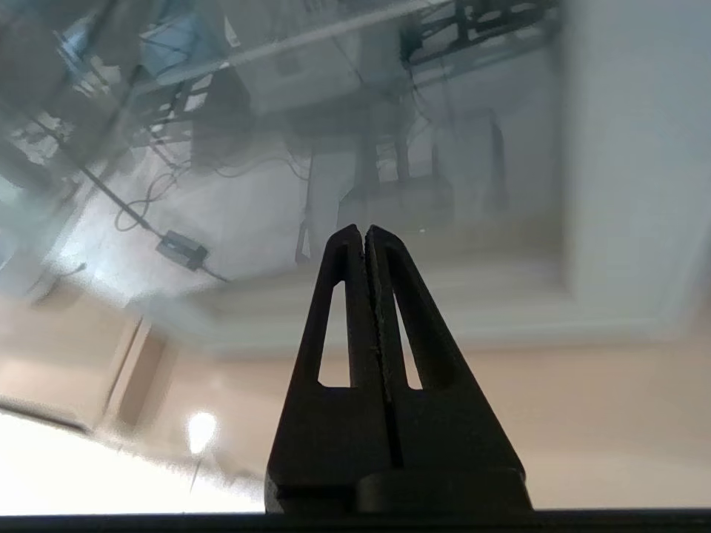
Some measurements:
Q: Pixel column 223, row 474 and pixel column 554, row 435: which is further from the camera? Answer in a sentence.
A: Depth comparison of pixel column 223, row 474 and pixel column 554, row 435: the farther is pixel column 223, row 474.
Q: Give me the depth of pixel column 129, row 327. Answer in a sentence.
A: Pixel column 129, row 327 lies at roughly 482 mm from the camera.
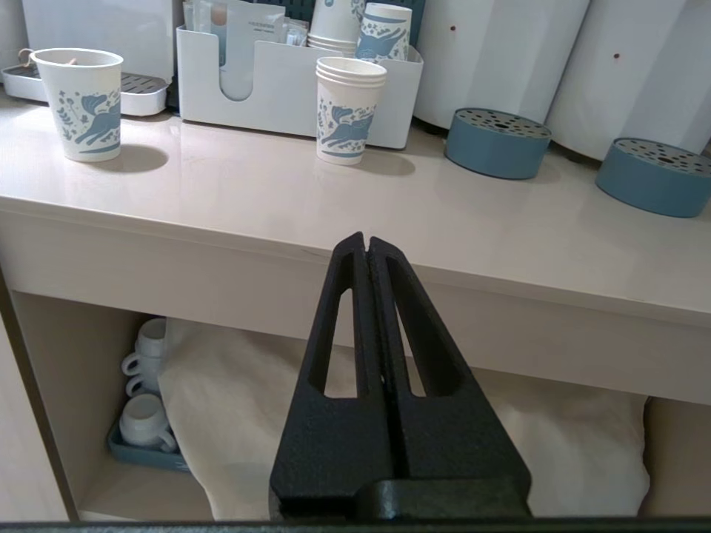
Q: Pixel column 701, row 456 and pixel column 37, row 368: which is further from the camera? Answer in a sentence.
A: Depth comparison of pixel column 701, row 456 and pixel column 37, row 368: the farther is pixel column 701, row 456.
Q: Give me the depth of pixel column 703, row 38. Answer in a sentence.
A: Pixel column 703, row 38 lies at roughly 564 mm from the camera.
